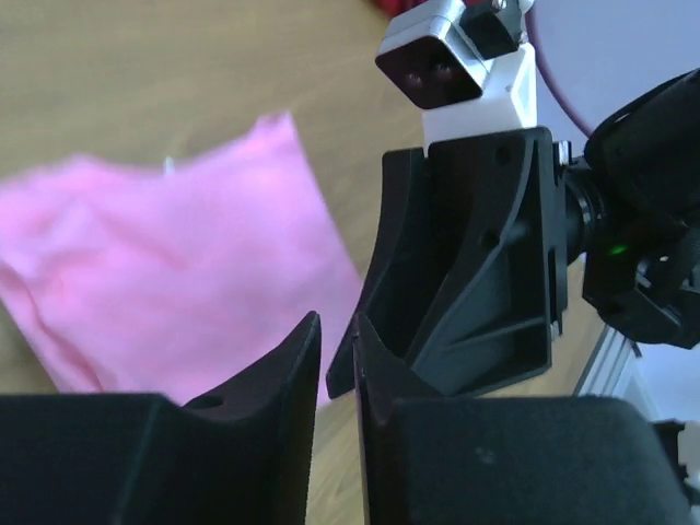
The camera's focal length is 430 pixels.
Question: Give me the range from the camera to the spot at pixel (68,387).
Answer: 23.2 cm

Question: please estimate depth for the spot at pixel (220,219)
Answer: 31.0 cm

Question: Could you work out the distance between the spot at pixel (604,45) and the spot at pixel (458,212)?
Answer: 57.8 cm

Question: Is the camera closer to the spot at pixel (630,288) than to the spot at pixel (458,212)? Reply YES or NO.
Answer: NO

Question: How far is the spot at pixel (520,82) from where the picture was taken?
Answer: 18.1 cm

